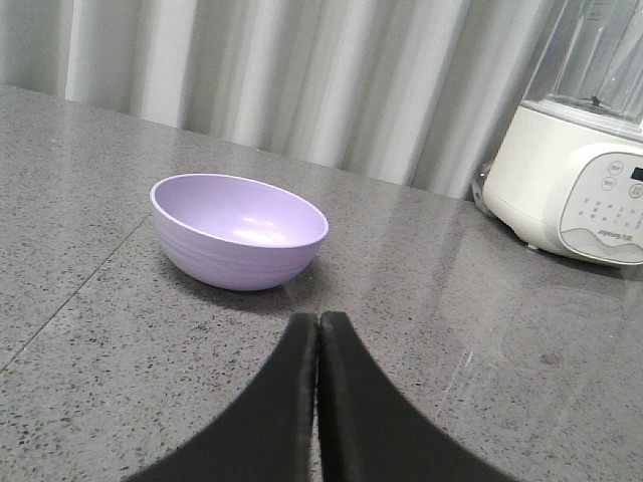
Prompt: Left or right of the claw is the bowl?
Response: left

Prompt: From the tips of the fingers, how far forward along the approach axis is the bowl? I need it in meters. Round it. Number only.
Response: 0.31

